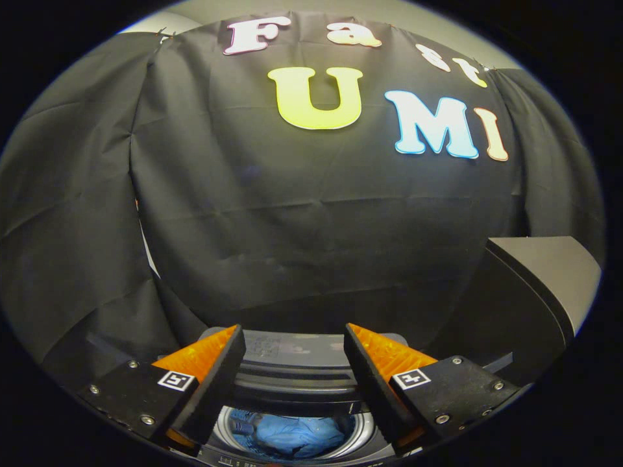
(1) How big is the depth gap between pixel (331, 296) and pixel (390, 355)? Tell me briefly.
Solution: Just about 26.1 in.
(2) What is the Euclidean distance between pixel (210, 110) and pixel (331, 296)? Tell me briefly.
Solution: Straight line: 33.3 in.
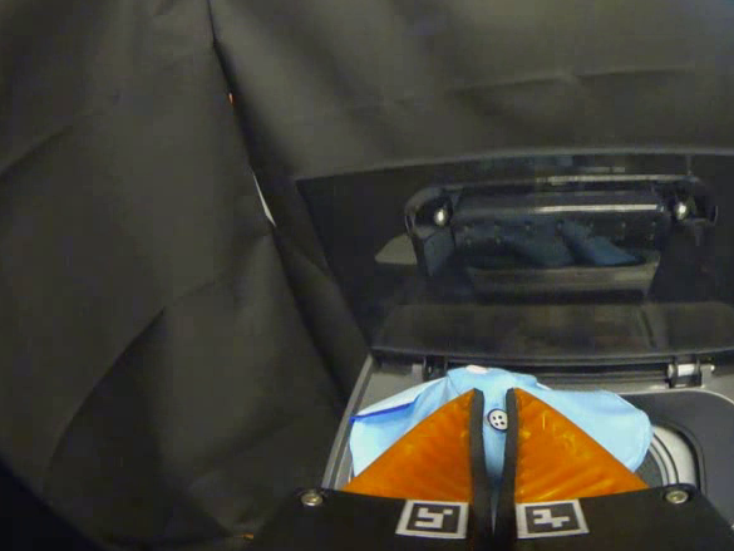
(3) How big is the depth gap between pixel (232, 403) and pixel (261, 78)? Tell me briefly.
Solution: Just about 4.6 in.
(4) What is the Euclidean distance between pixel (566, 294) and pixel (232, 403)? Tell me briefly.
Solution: Straight line: 25.1 in.
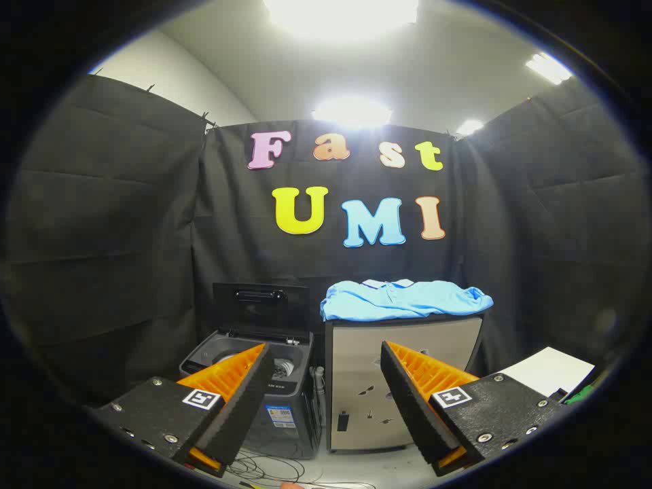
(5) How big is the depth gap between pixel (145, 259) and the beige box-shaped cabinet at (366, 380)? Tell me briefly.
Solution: Just about 11.2 in.
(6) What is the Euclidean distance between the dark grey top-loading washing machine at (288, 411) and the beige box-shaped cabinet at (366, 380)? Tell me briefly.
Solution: Straight line: 9.7 in.
